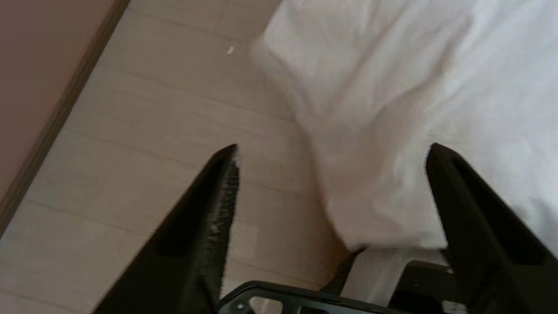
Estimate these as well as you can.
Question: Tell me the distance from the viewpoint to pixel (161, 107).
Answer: approx. 96.5 cm

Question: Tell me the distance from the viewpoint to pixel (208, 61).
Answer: approx. 101.1 cm

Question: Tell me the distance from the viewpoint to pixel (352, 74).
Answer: approx. 50.8 cm

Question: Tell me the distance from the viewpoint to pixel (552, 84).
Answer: approx. 37.0 cm

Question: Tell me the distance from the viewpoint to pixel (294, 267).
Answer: approx. 88.9 cm

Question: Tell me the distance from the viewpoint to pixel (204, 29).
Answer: approx. 104.6 cm

